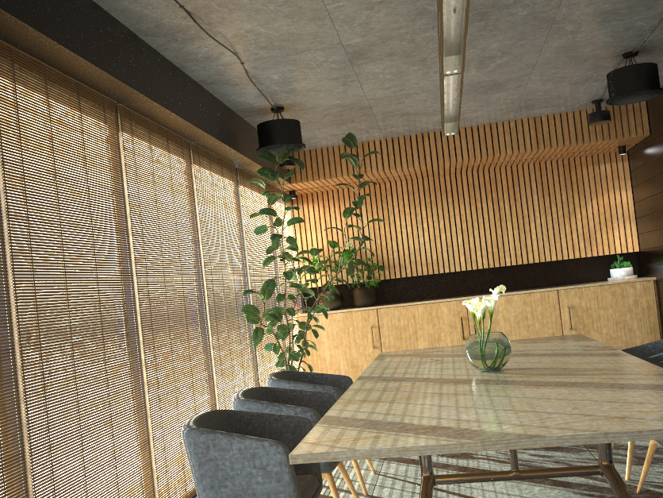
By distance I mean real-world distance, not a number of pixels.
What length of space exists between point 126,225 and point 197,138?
1.69 m

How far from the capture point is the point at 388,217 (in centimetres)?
1052

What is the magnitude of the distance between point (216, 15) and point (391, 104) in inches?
127

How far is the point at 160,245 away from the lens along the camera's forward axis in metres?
5.57

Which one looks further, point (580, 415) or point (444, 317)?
point (444, 317)

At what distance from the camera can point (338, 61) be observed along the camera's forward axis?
19.9 ft

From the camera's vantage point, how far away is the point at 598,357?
4.66 m

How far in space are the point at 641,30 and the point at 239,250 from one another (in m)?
4.43

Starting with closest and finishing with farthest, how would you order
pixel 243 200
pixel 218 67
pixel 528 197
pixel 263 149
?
pixel 218 67 < pixel 263 149 < pixel 243 200 < pixel 528 197

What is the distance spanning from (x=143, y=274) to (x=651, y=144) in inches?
264

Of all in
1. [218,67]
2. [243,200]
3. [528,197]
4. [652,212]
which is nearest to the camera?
[218,67]

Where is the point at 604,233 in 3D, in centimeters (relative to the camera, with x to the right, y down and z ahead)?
(387, -22, 1002)

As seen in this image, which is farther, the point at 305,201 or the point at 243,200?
the point at 305,201

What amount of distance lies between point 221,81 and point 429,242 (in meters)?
5.19

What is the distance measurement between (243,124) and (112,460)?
165 inches

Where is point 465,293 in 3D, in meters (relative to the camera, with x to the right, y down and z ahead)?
(2.00, 0.66, 10.48)

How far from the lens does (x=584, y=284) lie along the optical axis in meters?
9.44

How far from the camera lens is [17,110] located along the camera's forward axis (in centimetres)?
383

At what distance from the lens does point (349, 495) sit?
5287 millimetres

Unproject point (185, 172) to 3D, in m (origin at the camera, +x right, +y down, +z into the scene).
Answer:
(-1.31, -0.68, 6.30)

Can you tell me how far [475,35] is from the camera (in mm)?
5802

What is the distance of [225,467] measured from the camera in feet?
11.7
